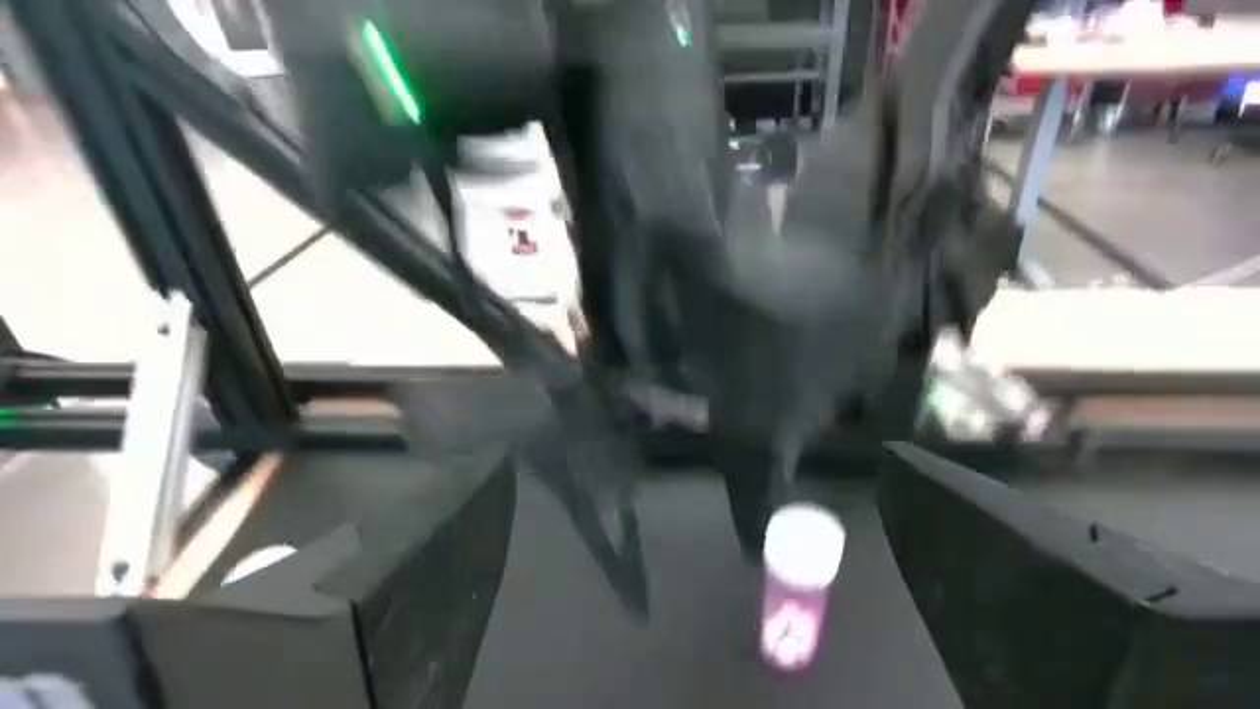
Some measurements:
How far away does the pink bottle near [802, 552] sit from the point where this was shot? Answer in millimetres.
~222 mm
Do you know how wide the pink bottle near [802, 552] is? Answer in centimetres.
~2.2 cm
